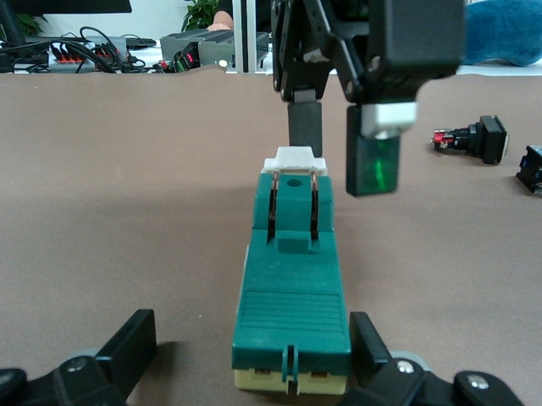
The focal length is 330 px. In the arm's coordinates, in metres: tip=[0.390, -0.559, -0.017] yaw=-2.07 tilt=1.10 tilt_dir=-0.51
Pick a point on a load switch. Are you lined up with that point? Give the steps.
Load switch: at (291, 288)
Going straight down, the gripper lands at: (253, 330)
Gap right in the picture ≈ 0.017 m
Gap up in the picture ≈ -0.007 m (measured in the arm's xy plane; from this camera angle, the point appears above the landing spot)
Picture right, in the arm's axes = (cos(yaw), sin(yaw)) = (cos(-2.07), sin(-2.07)) = (-0.479, -0.878)
Picture up, in the arm's axes = (-sin(yaw), cos(yaw)) = (0.878, -0.479)
Move = gap right · picture right + gap up · picture up = 0.017 · (-0.479, -0.878) + (-0.007) · (0.878, -0.479) = (-0.014, -0.012) m
Goal = tip + move = (0.390, -0.559) + (-0.014, -0.012) = (0.376, -0.571) m
Length of the move = √((-0.014)² + (-0.012)²) = 0.018 m
Lined up (within 0.02 m)? 0.018 < 0.02, so yes
